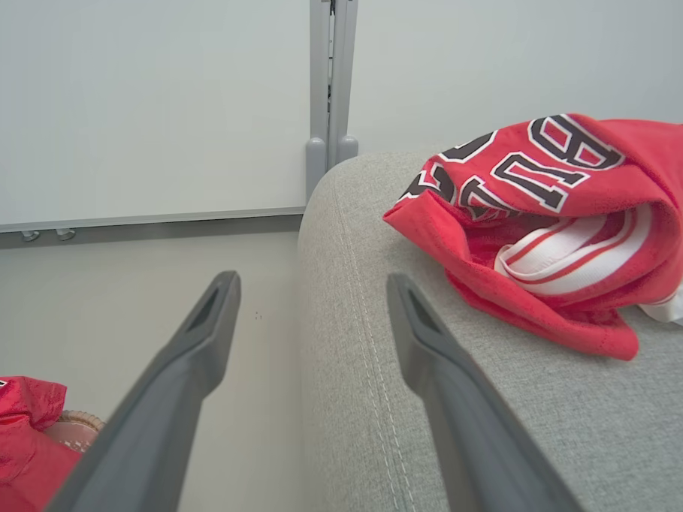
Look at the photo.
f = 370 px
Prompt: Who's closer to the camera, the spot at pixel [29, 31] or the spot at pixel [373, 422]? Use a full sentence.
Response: Measured from the camera, the closer of the spot at pixel [29, 31] and the spot at pixel [373, 422] is the spot at pixel [373, 422].

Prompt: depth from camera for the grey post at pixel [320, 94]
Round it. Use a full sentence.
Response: The distance from the camera to the grey post at pixel [320, 94] is 0.68 m.

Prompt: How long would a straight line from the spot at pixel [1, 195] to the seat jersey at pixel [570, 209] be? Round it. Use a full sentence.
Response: A string stretched from the spot at pixel [1, 195] to the seat jersey at pixel [570, 209] would measure 0.95 m.

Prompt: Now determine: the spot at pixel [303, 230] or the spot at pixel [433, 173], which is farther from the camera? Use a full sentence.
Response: Of the spot at pixel [303, 230] and the spot at pixel [433, 173], the one sitting further away is the spot at pixel [303, 230].

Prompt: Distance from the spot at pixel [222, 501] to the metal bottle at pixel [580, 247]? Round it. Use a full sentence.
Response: I don't see any metal bottle in this image.

